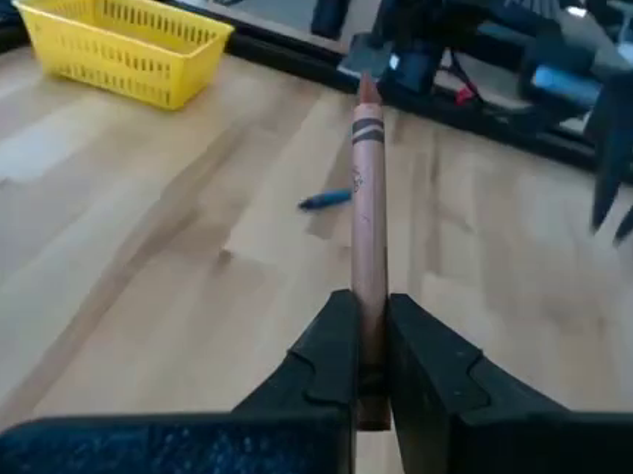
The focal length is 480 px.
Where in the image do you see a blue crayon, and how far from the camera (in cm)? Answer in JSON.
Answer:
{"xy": [326, 198], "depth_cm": 37.2}

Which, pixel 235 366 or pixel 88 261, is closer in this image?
pixel 235 366

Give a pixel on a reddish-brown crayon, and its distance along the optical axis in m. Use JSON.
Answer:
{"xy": [364, 206], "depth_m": 0.109}

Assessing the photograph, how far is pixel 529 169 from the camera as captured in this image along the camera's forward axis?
19.85 inches

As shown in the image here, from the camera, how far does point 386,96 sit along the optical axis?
54.3cm

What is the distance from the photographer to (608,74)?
28.3 centimetres

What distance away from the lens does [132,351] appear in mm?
232

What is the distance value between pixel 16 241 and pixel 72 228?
30mm

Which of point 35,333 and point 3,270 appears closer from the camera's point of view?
point 35,333

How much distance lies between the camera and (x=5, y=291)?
0.792ft

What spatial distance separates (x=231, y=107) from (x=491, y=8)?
0.29m

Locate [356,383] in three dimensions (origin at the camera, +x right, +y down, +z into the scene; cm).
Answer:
(0.6, 2.1, 6.9)

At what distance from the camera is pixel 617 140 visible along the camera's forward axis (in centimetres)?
27.3

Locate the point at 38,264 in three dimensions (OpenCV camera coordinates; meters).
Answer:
(-0.150, 0.015, 0.259)

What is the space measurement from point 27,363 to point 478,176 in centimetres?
39.8

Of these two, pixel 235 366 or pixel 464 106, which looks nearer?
pixel 235 366

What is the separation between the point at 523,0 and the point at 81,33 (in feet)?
2.24

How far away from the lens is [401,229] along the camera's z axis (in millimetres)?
364

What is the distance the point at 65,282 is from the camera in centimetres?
25.5

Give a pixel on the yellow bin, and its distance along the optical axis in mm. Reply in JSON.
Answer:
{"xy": [124, 43], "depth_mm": 382}
